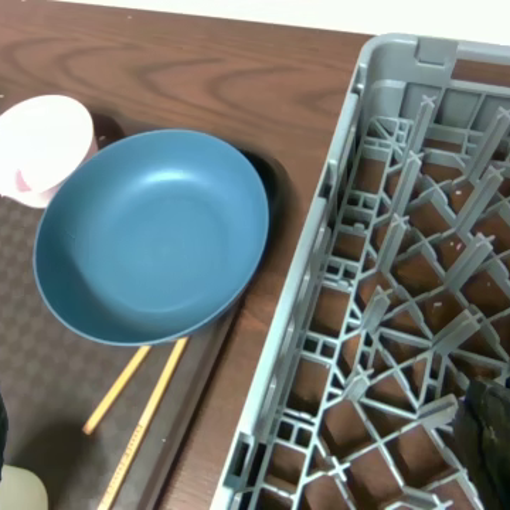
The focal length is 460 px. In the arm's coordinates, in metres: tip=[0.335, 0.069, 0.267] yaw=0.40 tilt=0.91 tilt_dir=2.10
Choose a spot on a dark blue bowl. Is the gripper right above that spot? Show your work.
Dark blue bowl: at (152, 233)
Spot straight below the gripper: (285, 467)
Gap right in the image ≈ -0.112 m
Gap up in the image ≈ 0.199 m
Image right, in the arm's axes = (cos(yaw), sin(yaw)) = (cos(0.40), sin(0.40)) = (0.921, 0.389)
Image up, in the arm's axes = (-sin(yaw), cos(yaw)) = (-0.389, 0.921)
Move = gap right · image right + gap up · image up = -0.112 · (0.921, 0.389) + 0.199 · (-0.389, 0.921) = (-0.181, 0.140) m
New position = tip + move = (0.335, 0.069) + (-0.181, 0.140) = (0.154, 0.209) m
Distance to move = √((-0.181)² + 0.140²) = 0.229 m
Lined up (within 0.02 m)? 0.229 ≥ 0.02, so no
